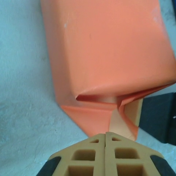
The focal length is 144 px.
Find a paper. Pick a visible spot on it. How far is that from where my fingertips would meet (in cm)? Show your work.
Where the fingertips would meet: at (105, 139), depth ≈ 9.4 cm
Paper: at (105, 48), depth ≈ 13.4 cm
Forward = object depth − fingertip depth = 13.4 − 9.4 = 4.0 cm
Right of the fingertips ≈ 0.1 cm
Down from the fingertips ≈ -7.1 cm
Distance = √(forward² + right² + down²) = √(4.0² + 0.1² + (-7.1)²) = 8.1 cm
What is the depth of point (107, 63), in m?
0.13
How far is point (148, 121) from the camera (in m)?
0.17
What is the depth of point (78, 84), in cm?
11.8
